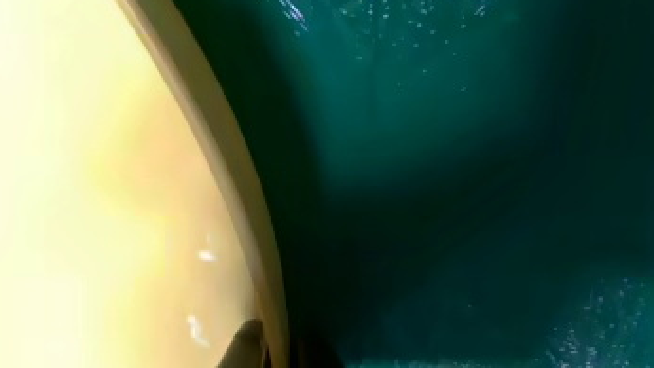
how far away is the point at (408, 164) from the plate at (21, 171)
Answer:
About 6.6cm.
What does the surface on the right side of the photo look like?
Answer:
It is a dark teal surface with shadows and small shiny specks.
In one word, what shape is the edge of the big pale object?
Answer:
Curved
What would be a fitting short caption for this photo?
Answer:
Pale curved rim over dark teal
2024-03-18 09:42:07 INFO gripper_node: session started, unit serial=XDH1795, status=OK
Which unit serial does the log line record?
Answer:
The log line records the unit serial XDH1795.
